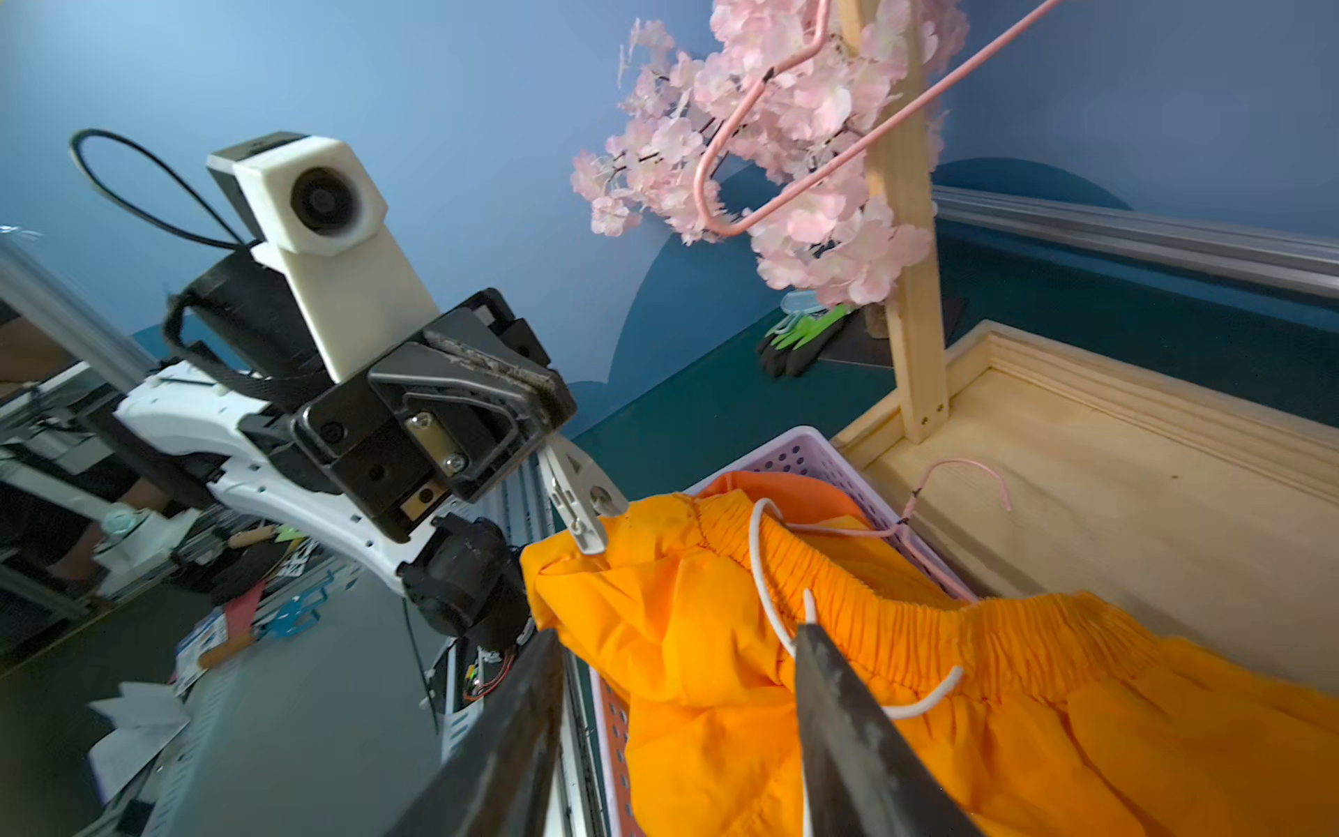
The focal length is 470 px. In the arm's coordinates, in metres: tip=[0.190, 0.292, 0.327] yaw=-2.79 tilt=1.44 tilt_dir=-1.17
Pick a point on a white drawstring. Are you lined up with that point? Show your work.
White drawstring: pixel (761, 579)
Going straight down, the gripper lands: below the image
Offset right in the image ~ -0.004 m
Offset up in the image ~ 0.119 m
Image right, in the arm's axes = (cos(yaw), sin(yaw)) = (cos(-2.79), sin(-2.79)) = (-0.939, -0.344)
Image up, in the arm's axes = (-sin(yaw), cos(yaw)) = (0.344, -0.939)
Move = offset right * image right + offset up * image up = -0.004 * (-0.939, -0.344) + 0.119 * (0.344, -0.939) = (0.045, -0.110) m
Goal = tip + move = (0.190, 0.292) + (0.045, -0.110) = (0.235, 0.182) m
Distance to move = sqrt(0.045**2 + (-0.110)**2) = 0.119 m
Lined up (within 0.02 m)? 0.119 >= 0.02, so no
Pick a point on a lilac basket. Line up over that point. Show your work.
Lilac basket: pixel (803, 453)
Going straight down, the gripper lands: below the image
Offset right in the image ~ 0.043 m
Offset up in the image ~ 0.302 m
Image right, in the arm's axes = (cos(yaw), sin(yaw)) = (cos(-2.79), sin(-2.79)) = (-0.939, -0.344)
Image up, in the arm's axes = (-sin(yaw), cos(yaw)) = (0.344, -0.939)
Move = offset right * image right + offset up * image up = 0.043 * (-0.939, -0.344) + 0.302 * (0.344, -0.939) = (0.064, -0.298) m
Goal = tip + move = (0.190, 0.292) + (0.064, -0.298) = (0.254, -0.006) m
Distance to move = sqrt(0.064**2 + (-0.298)**2) = 0.305 m
Lined up before moving (within 0.02 m)? 0.305 >= 0.02, so no
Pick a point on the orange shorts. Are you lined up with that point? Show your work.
Orange shorts: pixel (906, 690)
Going straight down, the gripper lands: below the image
Offset right in the image ~ 0.054 m
Offset up in the image ~ 0.065 m
Image right, in the arm's axes = (cos(yaw), sin(yaw)) = (cos(-2.79), sin(-2.79)) = (-0.939, -0.344)
Image up, in the arm's axes = (-sin(yaw), cos(yaw)) = (0.344, -0.939)
Move = offset right * image right + offset up * image up = 0.054 * (-0.939, -0.344) + 0.065 * (0.344, -0.939) = (-0.028, -0.080) m
Goal = tip + move = (0.190, 0.292) + (-0.028, -0.080) = (0.162, 0.212) m
Distance to move = sqrt((-0.028)**2 + (-0.080)**2) = 0.085 m
Lined up (within 0.02 m)? 0.085 >= 0.02, so no
